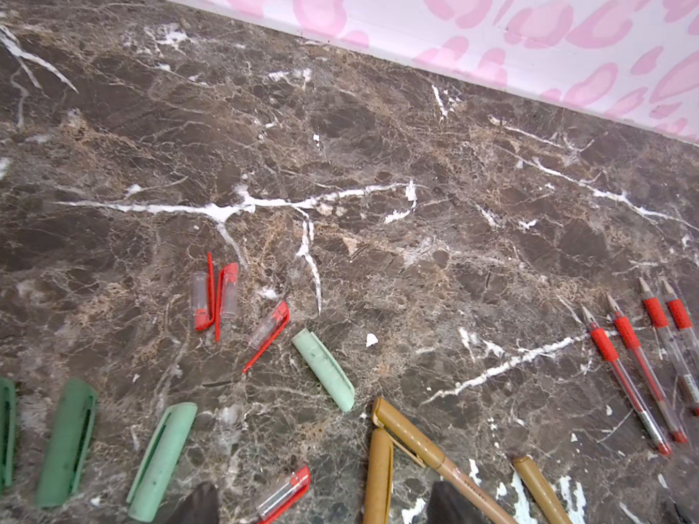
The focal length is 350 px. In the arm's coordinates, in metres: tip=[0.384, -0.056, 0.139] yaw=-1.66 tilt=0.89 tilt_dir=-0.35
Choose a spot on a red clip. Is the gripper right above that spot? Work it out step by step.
Red clip: pixel (276, 496)
Going straight down, the gripper lands at: (259, 473)
Error right in the image ≈ 0.010 m
Error up in the image ≈ -0.012 m
Image right, in the arm's axes = (cos(yaw), sin(yaw)) = (cos(-1.66), sin(-1.66)) = (-0.089, -0.996)
Image up, in the arm's axes = (-sin(yaw), cos(yaw)) = (0.996, -0.089)
Move = error right · image right + error up · image up = 0.010 · (-0.089, -0.996) + (-0.012) · (0.996, -0.089) = (-0.013, -0.009) m
Goal = tip + move = (0.384, -0.056) + (-0.013, -0.009) = (0.371, -0.065) m
Length of the move = √((-0.013)² + (-0.009)²) = 0.016 m
Lined up (within 0.02 m)? 0.016 < 0.02, so yes
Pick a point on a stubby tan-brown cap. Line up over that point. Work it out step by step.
Stubby tan-brown cap: pixel (378, 483)
Going straight down, the gripper lands at: (259, 473)
Error right in the image ≈ 0.074 m
Error up in the image ≈ -0.006 m
Image right, in the arm's axes = (cos(yaw), sin(yaw)) = (cos(-1.66), sin(-1.66)) = (-0.089, -0.996)
Image up, in the arm's axes = (-sin(yaw), cos(yaw)) = (0.996, -0.089)
Move = error right · image right + error up · image up = 0.074 · (-0.089, -0.996) + (-0.006) · (0.996, -0.089) = (-0.013, -0.073) m
Goal = tip + move = (0.384, -0.056) + (-0.013, -0.073) = (0.371, -0.129) m
Length of the move = √((-0.013)² + (-0.073)²) = 0.074 m
Lined up already (within 0.02 m)? 0.074 ≥ 0.02, so no
